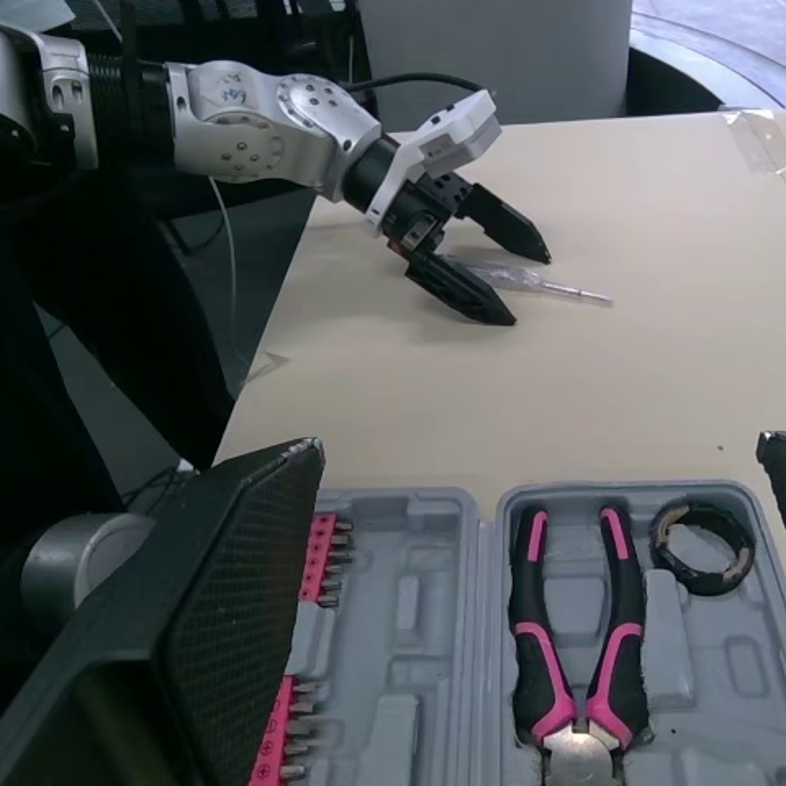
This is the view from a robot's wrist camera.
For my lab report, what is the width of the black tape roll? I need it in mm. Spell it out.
Forty-five millimetres.
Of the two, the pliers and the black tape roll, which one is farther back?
The black tape roll.
